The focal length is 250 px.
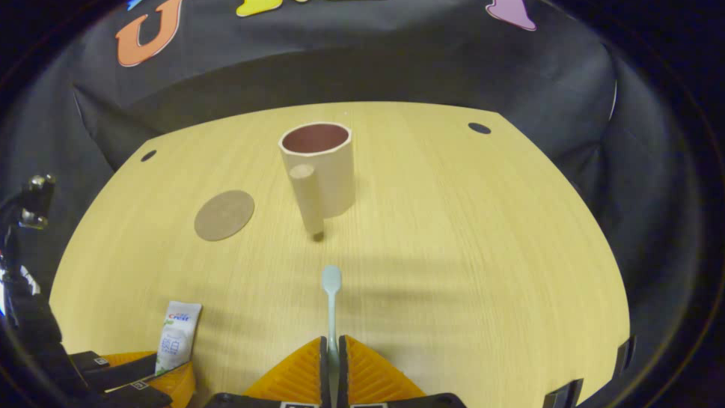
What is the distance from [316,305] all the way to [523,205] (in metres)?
0.33

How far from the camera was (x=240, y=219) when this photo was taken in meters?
0.29

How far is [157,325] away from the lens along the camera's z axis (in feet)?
0.56

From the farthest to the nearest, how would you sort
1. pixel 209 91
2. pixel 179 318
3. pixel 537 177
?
pixel 209 91, pixel 537 177, pixel 179 318

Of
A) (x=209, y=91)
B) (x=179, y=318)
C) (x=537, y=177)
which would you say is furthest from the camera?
(x=209, y=91)

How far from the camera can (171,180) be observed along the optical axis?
376 mm

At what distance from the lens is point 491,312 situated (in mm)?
202

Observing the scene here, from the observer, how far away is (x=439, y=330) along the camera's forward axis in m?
0.19

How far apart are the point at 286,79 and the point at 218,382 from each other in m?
0.66

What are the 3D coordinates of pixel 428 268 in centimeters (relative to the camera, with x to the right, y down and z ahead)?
(7.0, 7.2, 24.2)

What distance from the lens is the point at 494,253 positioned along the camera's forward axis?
257 millimetres

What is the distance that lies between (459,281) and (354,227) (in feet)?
0.44

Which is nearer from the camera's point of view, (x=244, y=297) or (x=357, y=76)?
(x=244, y=297)

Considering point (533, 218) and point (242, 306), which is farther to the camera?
point (533, 218)

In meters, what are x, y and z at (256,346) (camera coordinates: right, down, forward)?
(-0.095, 0.143, 0.172)

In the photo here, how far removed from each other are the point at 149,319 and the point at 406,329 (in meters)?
0.29

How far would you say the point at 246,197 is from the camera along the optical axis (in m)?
0.33

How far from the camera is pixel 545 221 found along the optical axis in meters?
0.30

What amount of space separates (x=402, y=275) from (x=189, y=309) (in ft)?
0.76

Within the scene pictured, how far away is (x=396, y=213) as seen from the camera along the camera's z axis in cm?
30.0

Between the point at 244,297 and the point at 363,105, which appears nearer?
the point at 244,297

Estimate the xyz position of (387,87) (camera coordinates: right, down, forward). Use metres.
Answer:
(0.071, -0.335, 0.554)

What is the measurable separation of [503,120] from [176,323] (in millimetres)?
813
